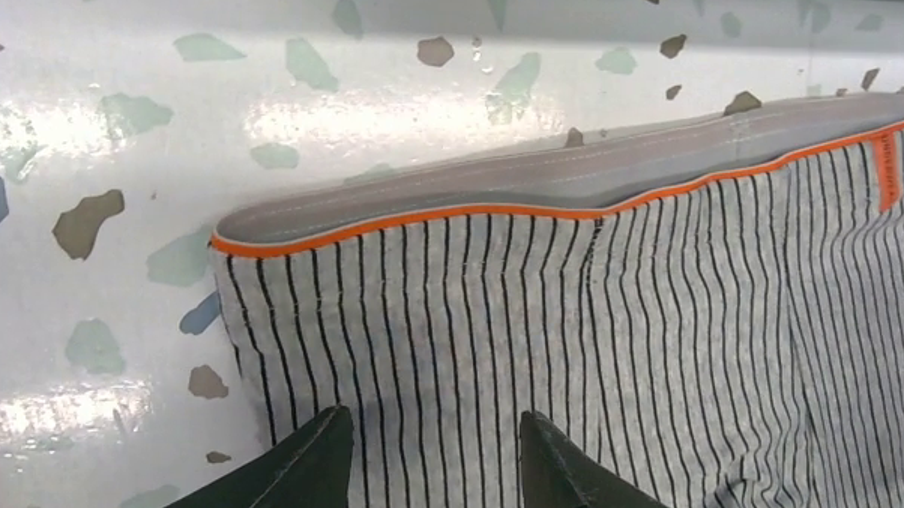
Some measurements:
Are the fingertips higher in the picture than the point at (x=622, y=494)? Yes
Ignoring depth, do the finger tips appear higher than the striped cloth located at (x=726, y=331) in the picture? No
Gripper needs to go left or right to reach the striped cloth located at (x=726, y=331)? Right
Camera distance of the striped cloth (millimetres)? Roughly 218 millimetres
